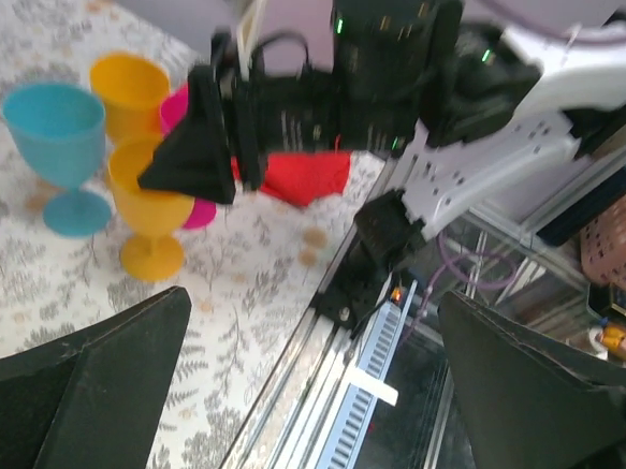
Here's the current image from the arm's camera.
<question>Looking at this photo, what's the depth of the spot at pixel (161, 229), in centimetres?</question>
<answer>The depth is 42.8 centimetres.</answer>
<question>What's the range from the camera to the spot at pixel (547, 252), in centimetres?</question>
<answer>About 77.9 centimetres from the camera.</answer>
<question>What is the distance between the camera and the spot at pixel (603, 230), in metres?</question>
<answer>Depth: 0.755 metres.</answer>
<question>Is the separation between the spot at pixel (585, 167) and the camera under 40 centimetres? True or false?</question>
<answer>false</answer>
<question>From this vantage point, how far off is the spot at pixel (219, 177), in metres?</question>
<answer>Looks like 0.308 metres.</answer>
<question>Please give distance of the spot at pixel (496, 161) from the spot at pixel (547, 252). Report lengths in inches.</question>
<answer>Close to 16.4 inches.</answer>
